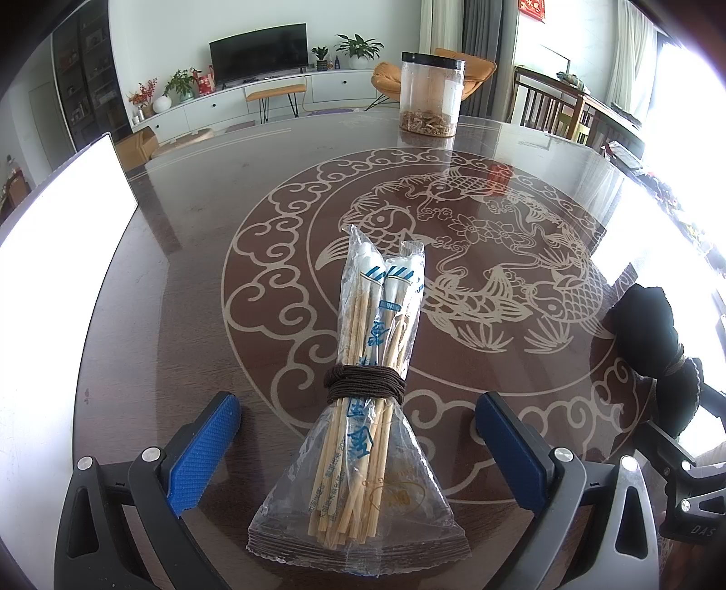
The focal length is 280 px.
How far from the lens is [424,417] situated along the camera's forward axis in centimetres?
11.3

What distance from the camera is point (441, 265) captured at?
6.46 inches

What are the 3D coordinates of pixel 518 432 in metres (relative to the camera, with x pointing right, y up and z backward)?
(0.053, -0.039, -0.075)

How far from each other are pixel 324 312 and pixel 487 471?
0.361ft

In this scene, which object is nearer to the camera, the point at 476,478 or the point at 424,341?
the point at 476,478

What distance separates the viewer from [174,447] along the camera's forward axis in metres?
0.066

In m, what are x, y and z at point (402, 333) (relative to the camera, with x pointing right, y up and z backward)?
(0.016, -0.007, -0.098)

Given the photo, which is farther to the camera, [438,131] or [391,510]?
[438,131]

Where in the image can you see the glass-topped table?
(181, 254)

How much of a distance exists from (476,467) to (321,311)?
10.6 centimetres

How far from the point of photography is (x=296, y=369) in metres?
0.126

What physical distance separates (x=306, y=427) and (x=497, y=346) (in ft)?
0.334

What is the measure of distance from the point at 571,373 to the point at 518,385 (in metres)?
0.039

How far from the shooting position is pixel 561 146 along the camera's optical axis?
1.230 feet

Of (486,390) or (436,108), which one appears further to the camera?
(436,108)

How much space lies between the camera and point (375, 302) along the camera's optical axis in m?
0.102

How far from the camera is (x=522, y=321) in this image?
0.460ft

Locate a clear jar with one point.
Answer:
[431,95]

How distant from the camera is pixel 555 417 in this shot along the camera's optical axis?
0.351 feet

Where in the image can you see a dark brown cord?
[365, 384]
